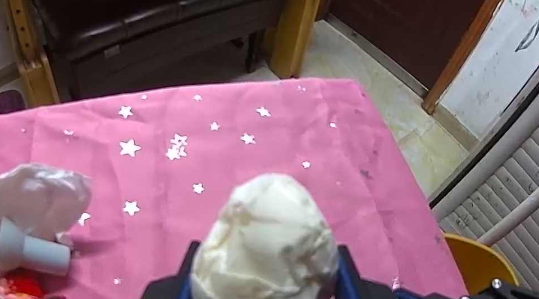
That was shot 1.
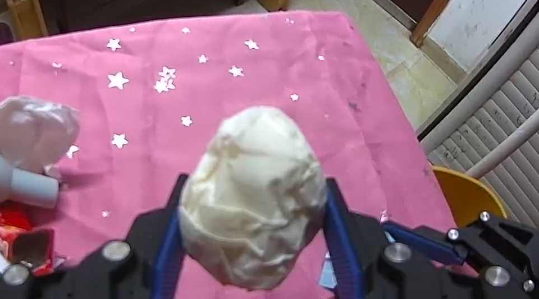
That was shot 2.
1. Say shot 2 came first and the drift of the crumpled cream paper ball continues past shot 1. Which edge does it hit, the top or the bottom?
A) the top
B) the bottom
B)
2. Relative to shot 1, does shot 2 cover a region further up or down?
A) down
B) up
A)
